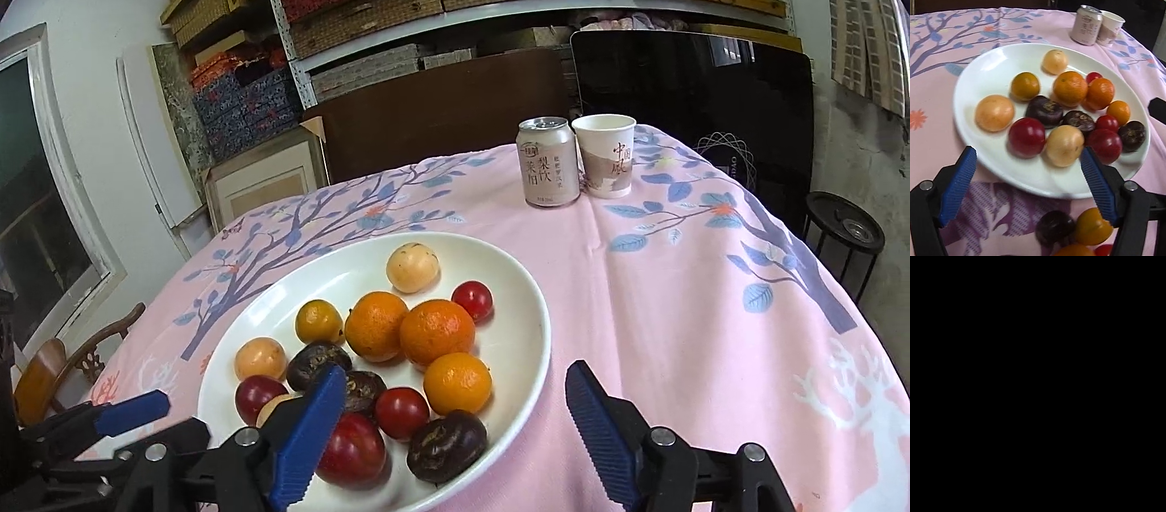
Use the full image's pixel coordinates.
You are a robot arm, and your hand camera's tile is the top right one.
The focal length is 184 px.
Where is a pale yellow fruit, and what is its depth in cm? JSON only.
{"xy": [1064, 145], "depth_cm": 16.3}
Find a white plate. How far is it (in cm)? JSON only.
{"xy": [983, 74], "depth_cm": 24.5}
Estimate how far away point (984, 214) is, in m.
0.143
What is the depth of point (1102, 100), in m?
0.227
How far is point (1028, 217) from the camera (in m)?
0.148
